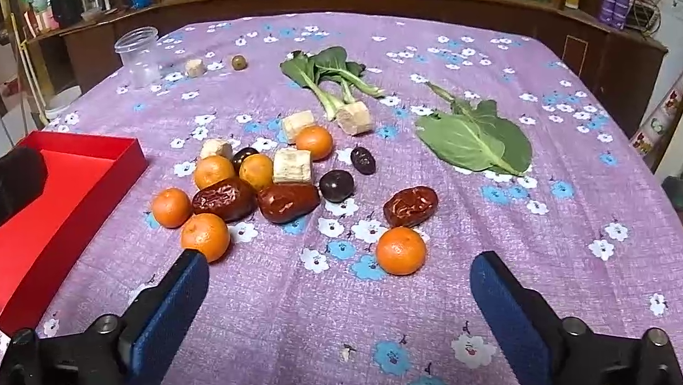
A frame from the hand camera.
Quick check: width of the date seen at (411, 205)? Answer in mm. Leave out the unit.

30

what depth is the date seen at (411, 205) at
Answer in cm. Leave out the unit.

24.4

